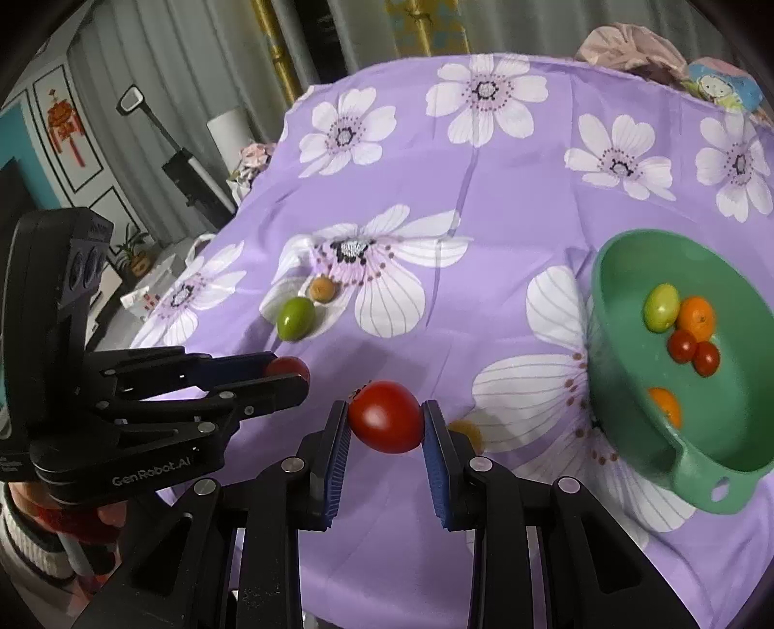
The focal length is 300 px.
Q: In this image, which is closer: the bright tomato at (385, 415) or the green fruit at (296, 315)?
A: bright tomato
Q: Not the length, the width: how wide is the bright tomato at (385, 415)? I need it in m. Leave out the unit.
A: 0.028
